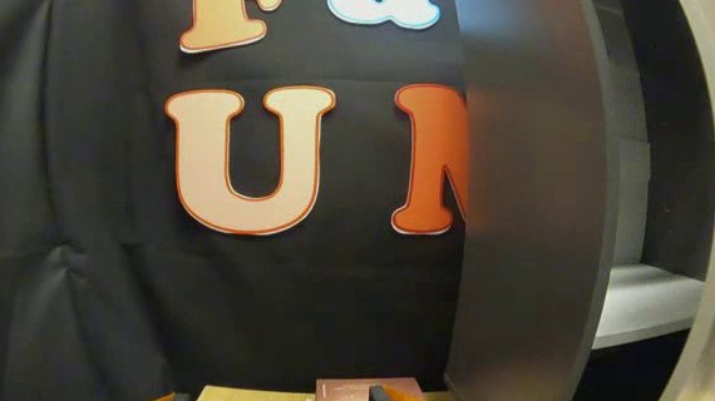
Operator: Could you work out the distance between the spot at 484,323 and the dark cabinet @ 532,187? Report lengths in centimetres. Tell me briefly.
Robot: Straight line: 23.5 centimetres.
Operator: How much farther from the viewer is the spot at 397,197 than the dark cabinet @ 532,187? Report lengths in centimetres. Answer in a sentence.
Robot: The spot at 397,197 sits 34.3 centimetres further back.
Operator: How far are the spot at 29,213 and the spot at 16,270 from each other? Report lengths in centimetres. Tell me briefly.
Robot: Somewhere around 13.4 centimetres.
